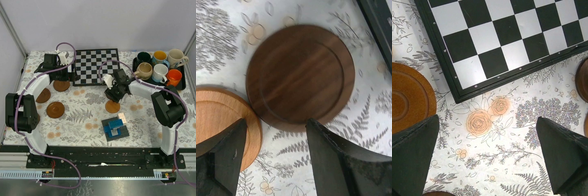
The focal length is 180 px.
The light coaster near (200, 122) appears at a camera distance of 0.139 m.
In this image, the depth of the dark coaster near (300, 75) is roughly 0.143 m.
The vector from the light coaster near (200, 122) to the spot at (350, 40) has a length of 0.139 m.
Looking through the camera, the spot at (293, 68) is about 0.140 m away.
The z-distance from the camera to the spot at (353, 26) is 0.144 m.
The spot at (331, 40) lies at roughly 0.138 m from the camera.
The scene depth at the spot at (260, 14) is 0.129 m.
